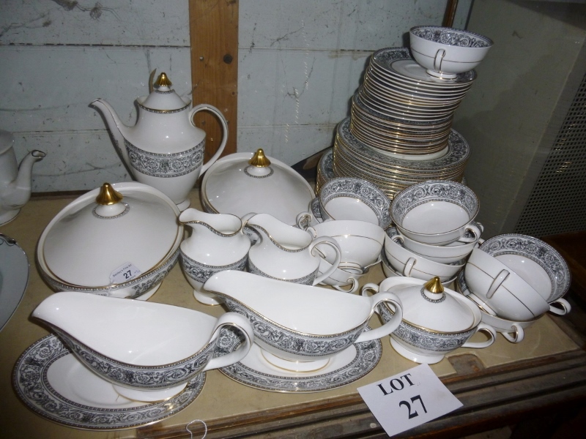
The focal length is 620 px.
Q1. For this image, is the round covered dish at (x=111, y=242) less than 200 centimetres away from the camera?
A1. yep

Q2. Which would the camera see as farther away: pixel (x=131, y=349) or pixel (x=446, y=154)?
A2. pixel (x=446, y=154)

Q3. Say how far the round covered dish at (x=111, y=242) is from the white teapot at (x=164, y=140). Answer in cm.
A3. 21.1 centimetres

